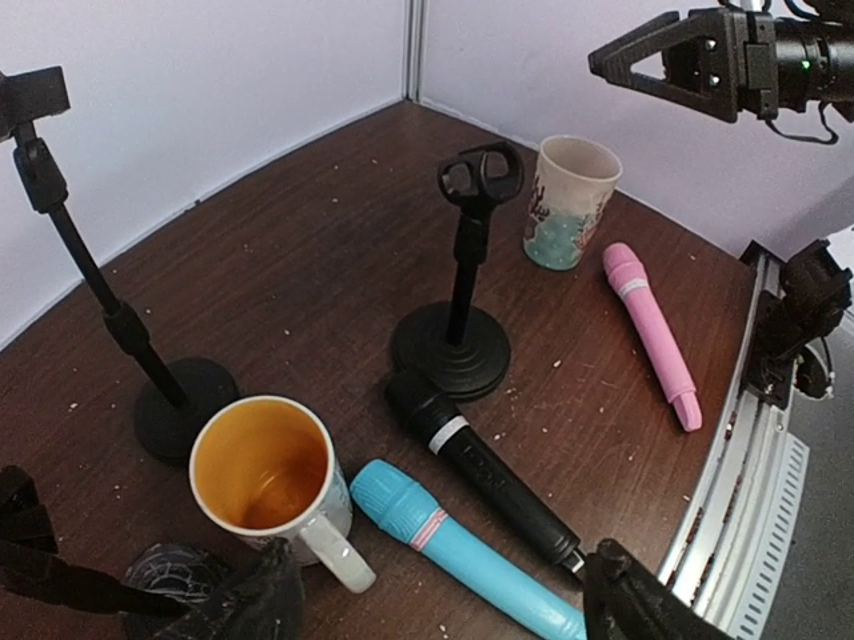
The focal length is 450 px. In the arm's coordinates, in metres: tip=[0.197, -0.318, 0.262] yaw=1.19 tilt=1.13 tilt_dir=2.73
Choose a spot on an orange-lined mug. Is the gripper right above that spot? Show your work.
Orange-lined mug: at (268, 480)
Spot straight below the gripper: (416, 623)
Gap right in the picture ≈ -0.123 m
Gap up in the picture ≈ 0.102 m
Picture right, in the arm's axes = (cos(yaw), sin(yaw)) = (cos(1.19), sin(1.19)) = (0.372, 0.928)
Picture up, in the arm's axes = (-sin(yaw), cos(yaw)) = (-0.928, 0.372)
Move = gap right × picture right + gap up × picture up = -0.123 × (0.372, 0.928) + 0.102 × (-0.928, 0.372) = (-0.140, -0.076) m
Target = tip + move = (0.197, -0.318) + (-0.140, -0.076) = (0.057, -0.394) m
Distance to move = √((-0.140)² + (-0.076)²) = 0.159 m
Lined up (within 0.02 m)? 0.159 ≥ 0.02, so no
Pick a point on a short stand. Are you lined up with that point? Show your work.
Short stand: at (451, 340)
Spot straight below the gripper: (416, 623)
Gap right in the picture ≈ 0.024 m
Gap up in the picture ≈ 0.242 m
Picture right, in the arm's axes = (cos(yaw), sin(yaw)) = (cos(1.19), sin(1.19)) = (0.372, 0.928)
Picture up, in the arm's axes = (-sin(yaw), cos(yaw)) = (-0.928, 0.372)
Move = gap right × picture right + gap up × picture up = 0.024 × (0.372, 0.928) + 0.242 × (-0.928, 0.372) = (-0.216, 0.112) m
Target = tip + move = (0.197, -0.318) + (-0.216, 0.112) = (-0.019, -0.206) m
Distance to move = √((-0.216)² + 0.112²) = 0.243 m
Lined up (within 0.02 m)? 0.243 ≥ 0.02, so no
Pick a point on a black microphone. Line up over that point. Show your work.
Black microphone: at (424, 412)
Spot straight below the gripper: (416, 623)
Gap right in the picture ≈ 0.001 m
Gap up in the picture ≈ 0.160 m
Picture right, in the arm's axes = (cos(yaw), sin(yaw)) = (cos(1.19), sin(1.19)) = (0.372, 0.928)
Picture up, in the arm's axes = (-sin(yaw), cos(yaw)) = (-0.928, 0.372)
Move = gap right × picture right + gap up × picture up = 0.001 × (0.372, 0.928) + 0.160 × (-0.928, 0.372) = (-0.148, 0.060) m
Target = tip + move = (0.197, -0.318) + (-0.148, 0.060) = (0.049, -0.258) m
Distance to move = √((-0.148)² + 0.060²) = 0.160 m
Already lined up (within 0.02 m)? 0.160 ≥ 0.02, so no
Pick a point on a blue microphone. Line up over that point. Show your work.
Blue microphone: at (402, 507)
Spot straight below the gripper: (416, 623)
Gap right in the picture ≈ -0.014 m
Gap up in the picture ≈ 0.081 m
Picture right, in the arm's axes = (cos(yaw), sin(yaw)) = (cos(1.19), sin(1.19)) = (0.372, 0.928)
Picture up, in the arm's axes = (-sin(yaw), cos(yaw)) = (-0.928, 0.372)
Move = gap right × picture right + gap up × picture up = -0.014 × (0.372, 0.928) + 0.081 × (-0.928, 0.372) = (-0.080, 0.017) m
Target = tip + move = (0.197, -0.318) + (-0.080, 0.017) = (0.117, -0.301) m
Distance to move = √((-0.080)² + 0.017²) = 0.082 m
Already lined up (within 0.02 m)? 0.082 ≥ 0.02, so no
